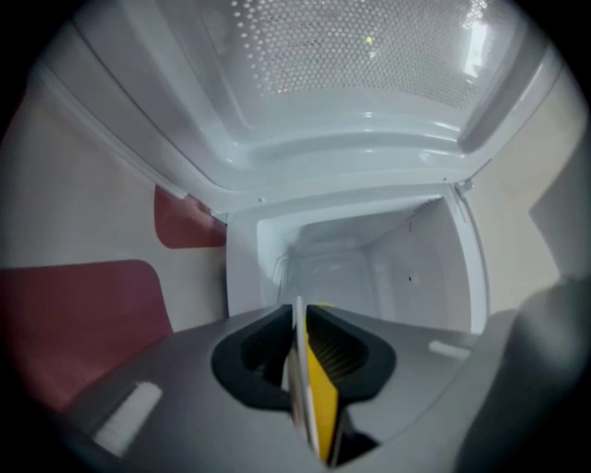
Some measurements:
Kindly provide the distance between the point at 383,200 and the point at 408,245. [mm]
approximately 124 mm

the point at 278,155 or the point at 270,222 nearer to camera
the point at 278,155

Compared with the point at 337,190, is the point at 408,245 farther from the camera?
yes

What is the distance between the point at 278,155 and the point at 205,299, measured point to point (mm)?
approximately 109 mm

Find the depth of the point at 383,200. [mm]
approximately 99 mm

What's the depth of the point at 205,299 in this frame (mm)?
approximately 88 mm

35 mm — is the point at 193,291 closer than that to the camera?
no

